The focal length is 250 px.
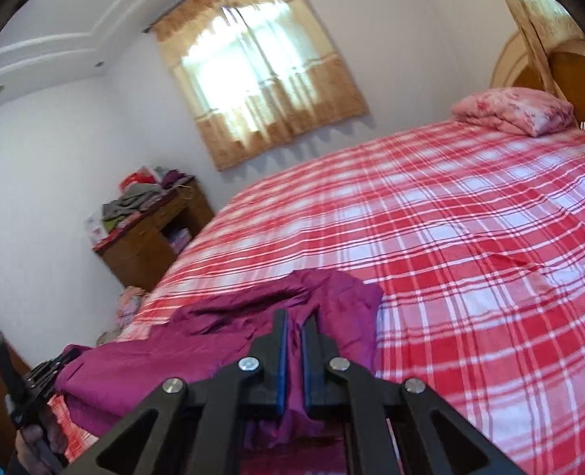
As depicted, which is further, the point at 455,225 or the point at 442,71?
the point at 442,71

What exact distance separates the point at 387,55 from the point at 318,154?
111.5cm

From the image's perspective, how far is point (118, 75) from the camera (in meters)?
1.979

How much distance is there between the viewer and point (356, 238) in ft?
1.519

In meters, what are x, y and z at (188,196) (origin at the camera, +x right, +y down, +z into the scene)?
(-1.058, -0.437, 2.390)

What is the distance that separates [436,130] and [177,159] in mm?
2479

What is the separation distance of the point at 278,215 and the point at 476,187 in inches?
21.33

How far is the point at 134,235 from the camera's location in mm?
1664

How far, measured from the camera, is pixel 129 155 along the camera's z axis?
2.333 m

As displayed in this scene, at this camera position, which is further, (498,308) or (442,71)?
(442,71)

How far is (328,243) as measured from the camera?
49.2cm

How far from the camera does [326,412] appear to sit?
6.3 centimetres

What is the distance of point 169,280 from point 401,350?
2.267 ft

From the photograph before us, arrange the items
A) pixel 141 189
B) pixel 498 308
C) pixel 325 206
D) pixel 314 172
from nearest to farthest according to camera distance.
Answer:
pixel 498 308 < pixel 325 206 < pixel 314 172 < pixel 141 189

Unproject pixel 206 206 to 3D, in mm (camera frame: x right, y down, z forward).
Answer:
(-931, -347, 2609)

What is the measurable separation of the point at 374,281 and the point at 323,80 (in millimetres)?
2016

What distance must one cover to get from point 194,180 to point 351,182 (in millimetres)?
2207

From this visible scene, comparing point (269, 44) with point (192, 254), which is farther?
point (269, 44)

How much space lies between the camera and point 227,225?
2.966 feet

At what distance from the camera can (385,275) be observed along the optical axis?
1.123 feet

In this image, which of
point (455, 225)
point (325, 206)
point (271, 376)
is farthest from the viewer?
point (325, 206)

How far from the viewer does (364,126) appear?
1.925m

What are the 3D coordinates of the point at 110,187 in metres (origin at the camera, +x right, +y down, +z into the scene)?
(-1.858, -0.550, 2.032)
